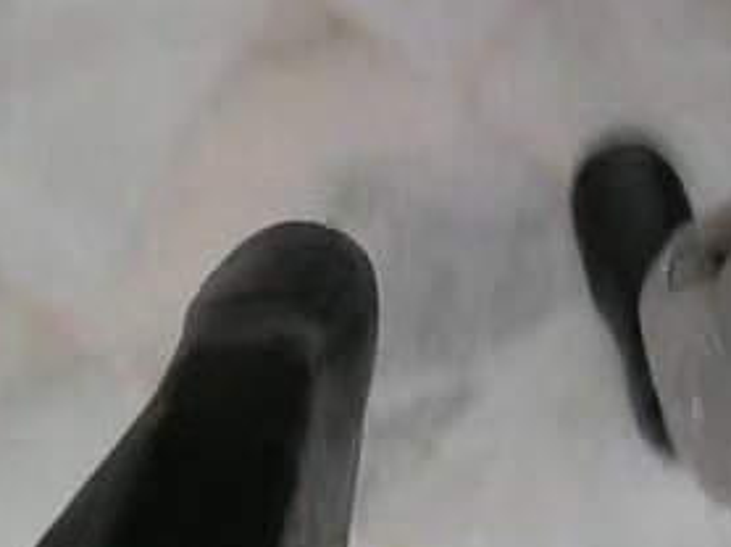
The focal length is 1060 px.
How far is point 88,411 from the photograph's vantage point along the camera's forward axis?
2.201ft

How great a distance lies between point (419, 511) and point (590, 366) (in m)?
0.136

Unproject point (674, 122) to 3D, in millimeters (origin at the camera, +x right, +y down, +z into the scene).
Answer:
(181, -89, 598)

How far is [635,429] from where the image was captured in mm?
622

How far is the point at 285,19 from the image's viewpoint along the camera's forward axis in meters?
0.623

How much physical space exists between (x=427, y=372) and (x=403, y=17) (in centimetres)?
21.0

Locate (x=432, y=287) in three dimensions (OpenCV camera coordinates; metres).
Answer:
(0.041, 0.008, 0.628)

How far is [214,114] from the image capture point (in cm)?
63.6

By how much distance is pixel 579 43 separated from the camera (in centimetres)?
60.0

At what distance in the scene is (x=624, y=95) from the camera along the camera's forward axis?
60.0 cm

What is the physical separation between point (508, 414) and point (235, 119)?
0.239m

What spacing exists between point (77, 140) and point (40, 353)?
132 millimetres

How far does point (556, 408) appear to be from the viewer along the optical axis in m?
0.626

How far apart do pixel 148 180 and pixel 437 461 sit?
0.241 meters

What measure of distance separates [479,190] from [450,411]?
0.133 meters

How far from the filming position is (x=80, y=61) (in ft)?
2.110

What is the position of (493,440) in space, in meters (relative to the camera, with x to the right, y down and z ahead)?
(0.078, 0.100, 0.633)

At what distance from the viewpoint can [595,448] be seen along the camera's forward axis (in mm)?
625
